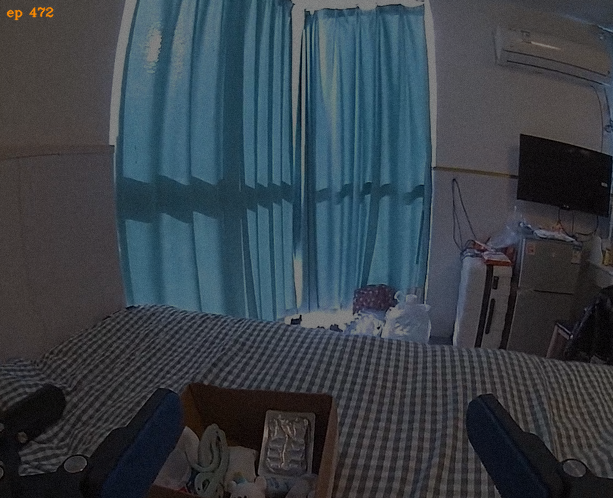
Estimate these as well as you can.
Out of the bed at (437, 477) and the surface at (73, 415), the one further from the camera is the surface at (73, 415).
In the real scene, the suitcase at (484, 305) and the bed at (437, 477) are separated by 5 feet, point to point.
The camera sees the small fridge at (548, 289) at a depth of 5 feet.
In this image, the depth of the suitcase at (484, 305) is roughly 6 feet.
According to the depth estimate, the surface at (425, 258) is 7 feet from the camera.
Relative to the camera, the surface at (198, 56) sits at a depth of 4 feet.
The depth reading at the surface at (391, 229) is 8 feet.
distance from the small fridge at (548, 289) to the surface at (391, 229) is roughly 4 feet
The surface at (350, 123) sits 8 feet from the camera.
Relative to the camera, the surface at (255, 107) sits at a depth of 6 feet.
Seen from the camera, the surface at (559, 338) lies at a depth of 4 feet.
